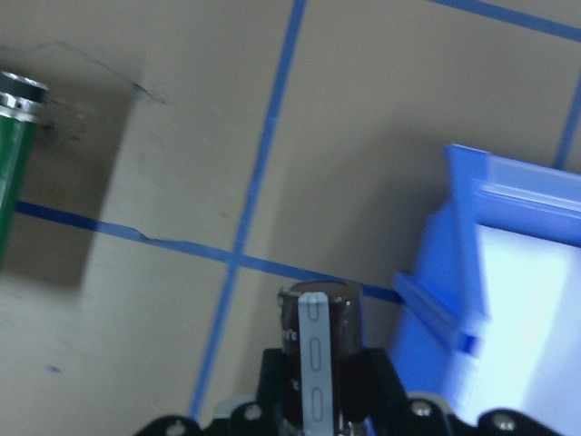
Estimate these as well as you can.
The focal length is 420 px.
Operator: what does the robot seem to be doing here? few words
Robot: picking up or moving a cylindrical part
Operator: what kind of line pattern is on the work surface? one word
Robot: grid
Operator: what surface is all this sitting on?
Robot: It's a flat beige surface marked with blue lines.
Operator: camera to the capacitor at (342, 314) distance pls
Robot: 139 mm
